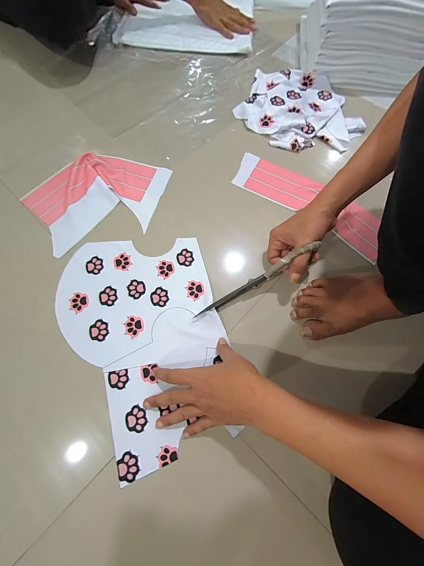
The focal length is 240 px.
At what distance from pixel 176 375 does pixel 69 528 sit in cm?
23.4

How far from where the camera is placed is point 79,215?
1.609ft

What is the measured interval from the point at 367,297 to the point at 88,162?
61.5 centimetres

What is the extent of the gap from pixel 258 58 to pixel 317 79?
0.602ft

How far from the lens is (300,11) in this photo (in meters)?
0.767

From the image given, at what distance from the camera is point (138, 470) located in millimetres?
344

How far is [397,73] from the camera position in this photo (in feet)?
1.973

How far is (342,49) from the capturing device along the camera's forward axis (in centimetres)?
58.3

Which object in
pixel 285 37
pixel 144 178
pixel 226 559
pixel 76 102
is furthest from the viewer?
pixel 285 37

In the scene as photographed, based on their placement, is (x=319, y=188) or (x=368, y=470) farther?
(x=319, y=188)

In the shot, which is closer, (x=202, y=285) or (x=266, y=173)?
(x=202, y=285)

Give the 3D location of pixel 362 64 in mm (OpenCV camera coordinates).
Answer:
(379, -552, 601)

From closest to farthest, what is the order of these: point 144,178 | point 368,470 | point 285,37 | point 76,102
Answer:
1. point 368,470
2. point 144,178
3. point 76,102
4. point 285,37

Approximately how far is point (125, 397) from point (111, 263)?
0.241 meters

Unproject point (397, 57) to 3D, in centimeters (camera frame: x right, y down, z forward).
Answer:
(45.4, -55.2, 58.3)

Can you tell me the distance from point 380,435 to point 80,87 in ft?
2.961

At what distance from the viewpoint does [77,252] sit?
0.459m

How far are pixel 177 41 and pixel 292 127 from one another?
17.55 inches

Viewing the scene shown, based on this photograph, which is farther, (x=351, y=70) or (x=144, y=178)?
(x=351, y=70)

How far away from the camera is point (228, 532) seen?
0.343 m

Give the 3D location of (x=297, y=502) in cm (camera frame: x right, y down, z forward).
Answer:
(12.1, 31.2, 33.9)

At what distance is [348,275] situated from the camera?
43.5 cm

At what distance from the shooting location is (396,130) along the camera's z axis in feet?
1.083
